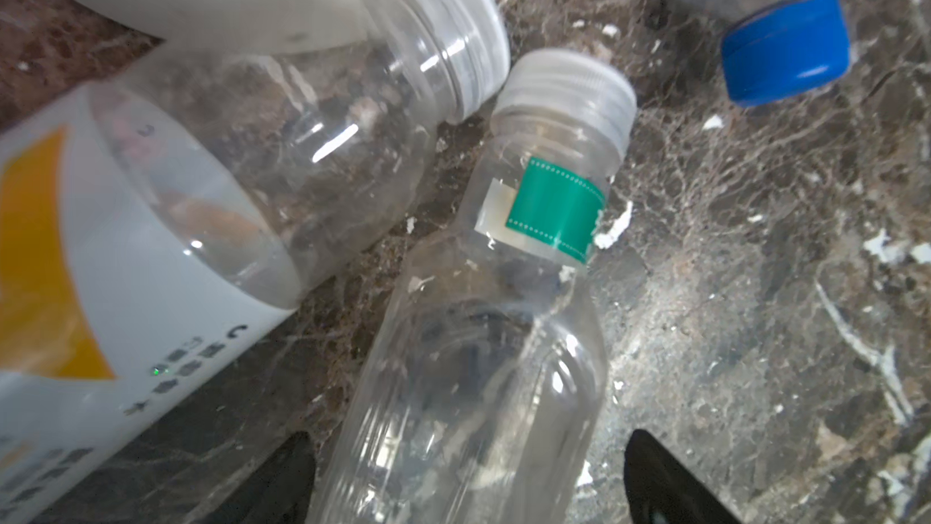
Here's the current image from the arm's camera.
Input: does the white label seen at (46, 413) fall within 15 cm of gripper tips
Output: yes
